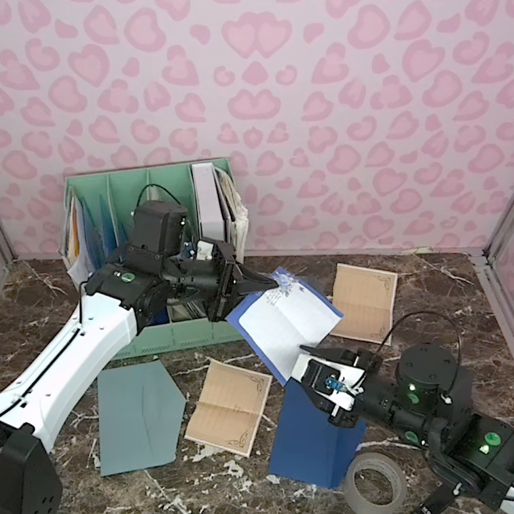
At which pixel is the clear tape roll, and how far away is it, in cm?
(373, 486), 87.9 cm
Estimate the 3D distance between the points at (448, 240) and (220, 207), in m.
0.635
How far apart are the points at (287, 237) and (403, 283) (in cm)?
29.3
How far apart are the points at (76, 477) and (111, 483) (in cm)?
6.3
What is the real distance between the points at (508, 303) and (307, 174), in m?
0.563
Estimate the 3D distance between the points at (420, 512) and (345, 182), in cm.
67.7
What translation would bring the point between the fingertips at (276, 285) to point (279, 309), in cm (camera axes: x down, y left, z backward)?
3.4, -0.2, 1.7
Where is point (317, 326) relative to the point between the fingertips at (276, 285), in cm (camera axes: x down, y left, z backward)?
6.0, -6.0, 0.0
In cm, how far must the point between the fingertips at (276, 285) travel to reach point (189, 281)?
14.1
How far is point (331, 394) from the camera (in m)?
0.573
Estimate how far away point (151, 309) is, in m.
0.609
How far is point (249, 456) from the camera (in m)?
0.904
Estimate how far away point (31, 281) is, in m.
1.192
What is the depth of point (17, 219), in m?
1.189
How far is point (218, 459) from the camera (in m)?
0.914
